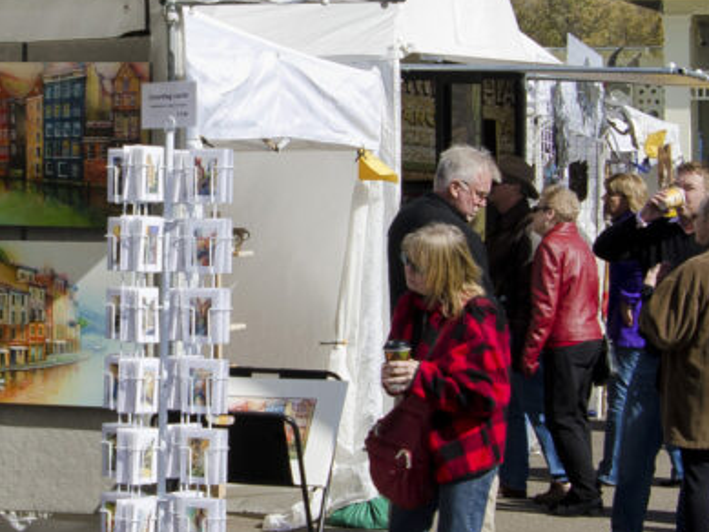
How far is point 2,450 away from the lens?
742cm

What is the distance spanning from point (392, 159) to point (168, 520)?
12.6ft

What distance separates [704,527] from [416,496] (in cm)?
191

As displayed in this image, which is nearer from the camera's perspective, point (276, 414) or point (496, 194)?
point (276, 414)

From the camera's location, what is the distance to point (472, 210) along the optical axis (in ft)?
23.2

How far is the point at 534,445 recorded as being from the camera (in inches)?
461

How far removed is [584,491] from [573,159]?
5523mm

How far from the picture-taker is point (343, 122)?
8244 mm

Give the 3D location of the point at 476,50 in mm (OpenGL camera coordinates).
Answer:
(861, 1521, -11855)

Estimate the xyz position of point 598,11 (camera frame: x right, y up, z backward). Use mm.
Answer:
(7863, 8176, -54061)

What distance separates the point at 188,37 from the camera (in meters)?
7.03

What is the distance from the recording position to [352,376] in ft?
30.5

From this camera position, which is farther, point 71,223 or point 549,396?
point 549,396

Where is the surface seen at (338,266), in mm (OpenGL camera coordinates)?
(-91, -2, -9454)

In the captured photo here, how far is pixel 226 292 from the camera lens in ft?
20.2

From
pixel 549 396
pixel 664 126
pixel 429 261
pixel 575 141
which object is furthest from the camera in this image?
pixel 664 126

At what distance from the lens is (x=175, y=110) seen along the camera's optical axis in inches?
242

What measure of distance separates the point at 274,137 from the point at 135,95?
81cm

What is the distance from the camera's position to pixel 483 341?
234 inches

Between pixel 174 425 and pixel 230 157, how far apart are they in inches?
38.8

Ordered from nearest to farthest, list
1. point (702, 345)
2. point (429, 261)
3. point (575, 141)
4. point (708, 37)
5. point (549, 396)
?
point (429, 261)
point (702, 345)
point (549, 396)
point (575, 141)
point (708, 37)

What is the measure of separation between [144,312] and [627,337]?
167 inches

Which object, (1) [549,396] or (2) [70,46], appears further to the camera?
(1) [549,396]
